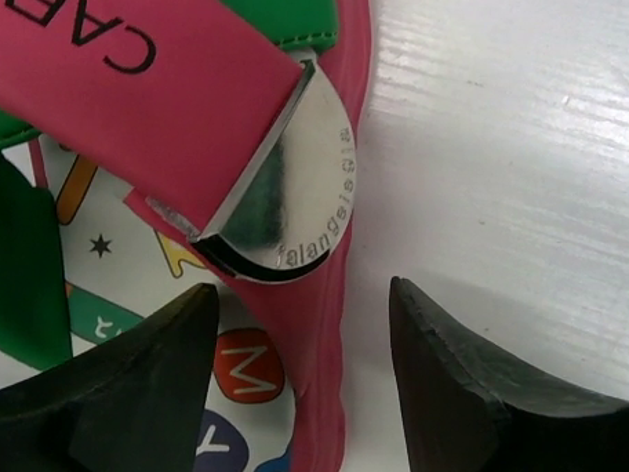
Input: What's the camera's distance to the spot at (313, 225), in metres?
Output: 0.120 m
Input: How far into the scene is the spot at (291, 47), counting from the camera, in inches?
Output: 4.9 in
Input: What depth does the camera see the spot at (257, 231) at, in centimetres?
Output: 11.0 cm
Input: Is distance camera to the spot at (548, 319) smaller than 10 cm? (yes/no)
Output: no
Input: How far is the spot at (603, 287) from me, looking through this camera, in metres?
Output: 0.168 m
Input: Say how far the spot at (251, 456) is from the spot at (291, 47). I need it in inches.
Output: 4.5 in
